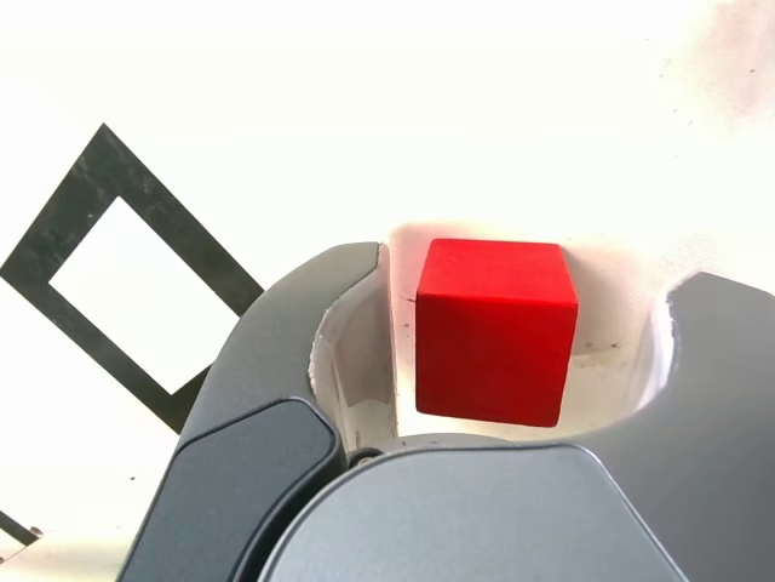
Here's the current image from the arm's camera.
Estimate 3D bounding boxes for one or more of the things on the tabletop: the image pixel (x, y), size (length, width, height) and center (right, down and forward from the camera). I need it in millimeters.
- red cube: [495, 320]; [39, 38, 43]; [31, 8, 141] mm

